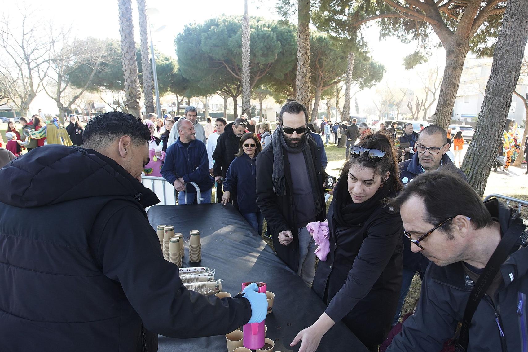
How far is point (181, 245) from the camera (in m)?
2.541
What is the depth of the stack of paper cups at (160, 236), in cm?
280.3
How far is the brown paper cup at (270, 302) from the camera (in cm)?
190.4
